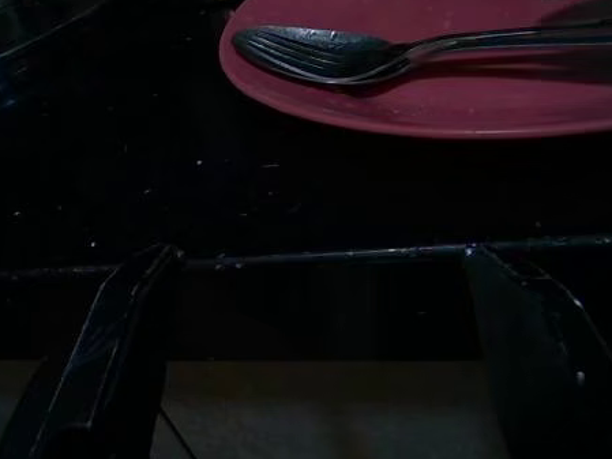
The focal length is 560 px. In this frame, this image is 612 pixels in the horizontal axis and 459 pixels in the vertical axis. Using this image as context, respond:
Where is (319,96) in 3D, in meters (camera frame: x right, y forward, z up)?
(0.004, 0.180, 0.044)

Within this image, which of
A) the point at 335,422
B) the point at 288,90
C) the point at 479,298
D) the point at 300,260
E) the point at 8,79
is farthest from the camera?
the point at 8,79

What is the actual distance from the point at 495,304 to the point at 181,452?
0.218m

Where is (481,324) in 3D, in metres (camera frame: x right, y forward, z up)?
(0.031, 0.100, -0.017)

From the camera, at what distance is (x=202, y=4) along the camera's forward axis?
12.93 inches

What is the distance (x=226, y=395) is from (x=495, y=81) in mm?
156

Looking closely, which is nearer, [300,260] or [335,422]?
[300,260]

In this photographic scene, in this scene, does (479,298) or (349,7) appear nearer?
(479,298)

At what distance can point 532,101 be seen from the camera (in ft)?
0.537

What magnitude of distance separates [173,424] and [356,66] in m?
0.175

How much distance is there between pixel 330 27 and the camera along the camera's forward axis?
0.769 ft

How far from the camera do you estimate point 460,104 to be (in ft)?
0.563

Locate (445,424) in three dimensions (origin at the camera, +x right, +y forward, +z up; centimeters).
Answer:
(5.2, 21.7, -7.4)

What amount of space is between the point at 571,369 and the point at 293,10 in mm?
202

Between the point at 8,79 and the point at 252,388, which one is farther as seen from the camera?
the point at 8,79

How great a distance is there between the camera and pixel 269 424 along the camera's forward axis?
0.782 feet

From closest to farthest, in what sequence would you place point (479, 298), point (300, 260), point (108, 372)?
point (108, 372) < point (479, 298) < point (300, 260)

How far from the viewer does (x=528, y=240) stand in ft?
0.435

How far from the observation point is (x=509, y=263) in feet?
0.309

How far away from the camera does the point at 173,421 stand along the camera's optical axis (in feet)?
0.821

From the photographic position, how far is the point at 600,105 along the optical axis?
143 millimetres

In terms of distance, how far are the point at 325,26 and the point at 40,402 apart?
8.02 inches

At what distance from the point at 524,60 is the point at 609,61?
2.5 cm
